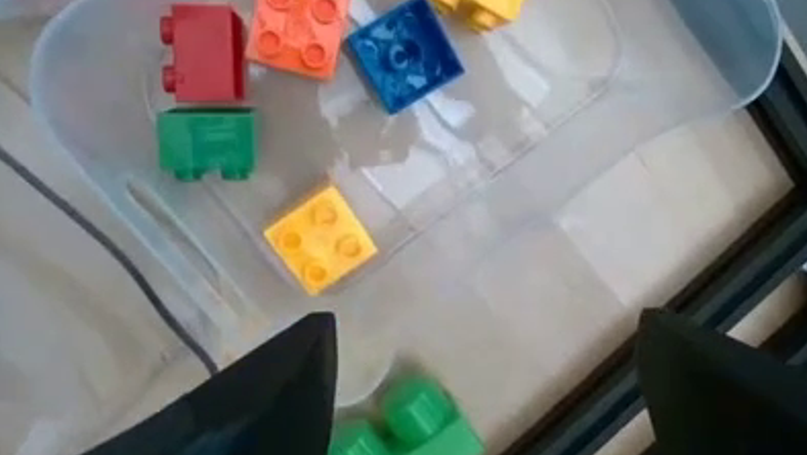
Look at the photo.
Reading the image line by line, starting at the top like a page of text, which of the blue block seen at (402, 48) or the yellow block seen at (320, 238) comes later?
the yellow block
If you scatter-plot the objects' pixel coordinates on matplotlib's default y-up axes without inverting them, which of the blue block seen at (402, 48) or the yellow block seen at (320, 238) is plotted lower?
the blue block
